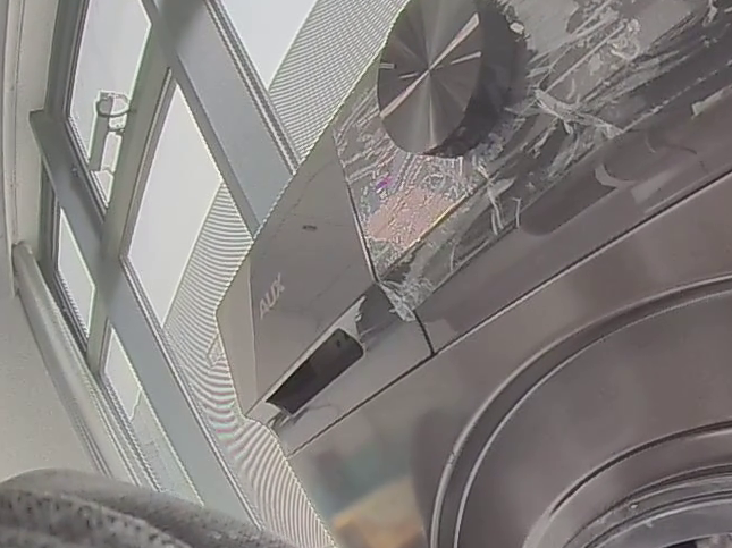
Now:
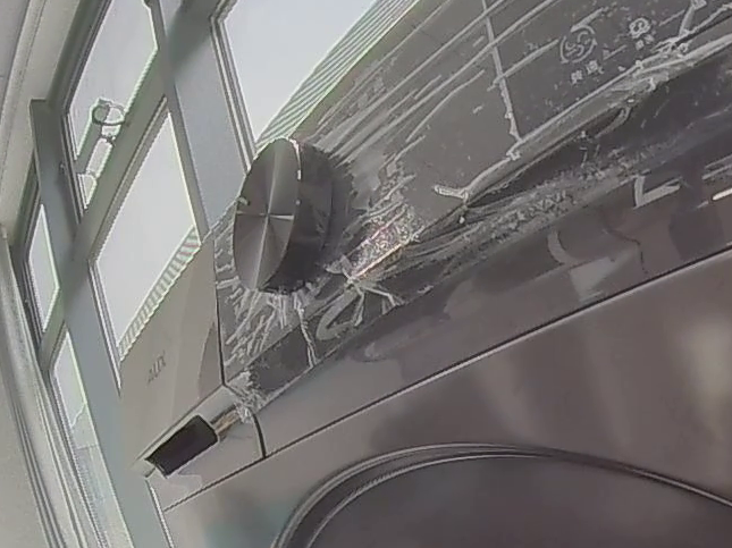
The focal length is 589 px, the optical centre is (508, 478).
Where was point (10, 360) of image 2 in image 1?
[60, 371]
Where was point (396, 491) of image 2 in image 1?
[613, 353]
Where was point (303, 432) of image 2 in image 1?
[488, 311]
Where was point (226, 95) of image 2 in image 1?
[231, 57]
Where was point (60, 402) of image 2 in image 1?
[118, 401]
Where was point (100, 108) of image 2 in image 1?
[103, 101]
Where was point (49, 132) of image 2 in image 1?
[54, 138]
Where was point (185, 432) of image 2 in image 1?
[314, 359]
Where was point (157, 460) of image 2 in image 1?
[279, 400]
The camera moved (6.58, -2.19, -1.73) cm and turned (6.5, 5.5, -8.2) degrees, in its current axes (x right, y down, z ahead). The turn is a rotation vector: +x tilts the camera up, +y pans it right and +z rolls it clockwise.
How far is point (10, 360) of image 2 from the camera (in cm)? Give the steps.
Match in image 1: (60, 371)
Lens distortion: too large to triangulate
Depth ≈ 246.7 cm
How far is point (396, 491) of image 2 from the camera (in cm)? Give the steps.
Match in image 1: (613, 353)
Lens distortion: small
Corrected for the turn = (613, 353) rotated by (-6.5, -5.5, 8.2) degrees = (566, 434)
Parallax in x = 566 - 396 = 170 px
Pixels from centre = 566 - 508 = 58 px
Depth = (focal length × move right - pixels from centre × move ahead) / parallax = (589 × 6.58 - 58 × (-1.73)) / 170 = (3875.62 - (-100.34)) / 170 = 3975.96 / 170 = 23.4 cm
